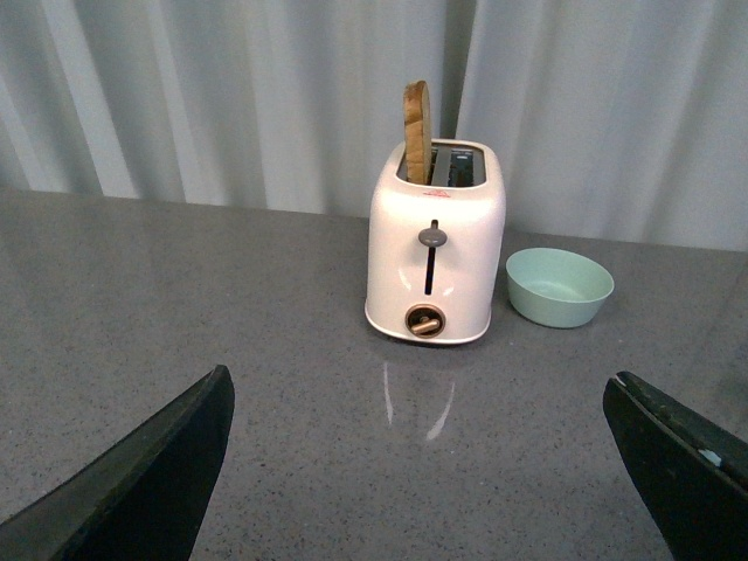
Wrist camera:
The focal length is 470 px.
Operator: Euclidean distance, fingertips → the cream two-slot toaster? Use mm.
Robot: 296
